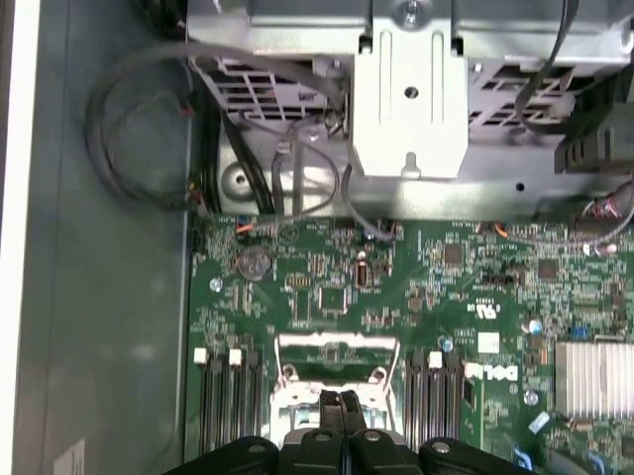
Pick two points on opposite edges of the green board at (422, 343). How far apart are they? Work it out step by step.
Real size ≈ 22.6 cm
Edge pixels: (188, 336), (554, 347)
Size in pixels = √((554 - 188)² + (347 - 336)²) = 366 px
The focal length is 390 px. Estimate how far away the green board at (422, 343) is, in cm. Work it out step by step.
Distance from the camera = focal length × real size / size in pixels = 390 × 22.6 / 366 = 24.1 cm
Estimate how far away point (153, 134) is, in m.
0.191
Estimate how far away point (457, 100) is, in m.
0.164
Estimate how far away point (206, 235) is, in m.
0.246
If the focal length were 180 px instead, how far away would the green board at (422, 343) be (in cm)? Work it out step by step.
Distance from the camera = focal length × real size / size in pixels = 180 × 22.6 / 366 = 11.1 cm
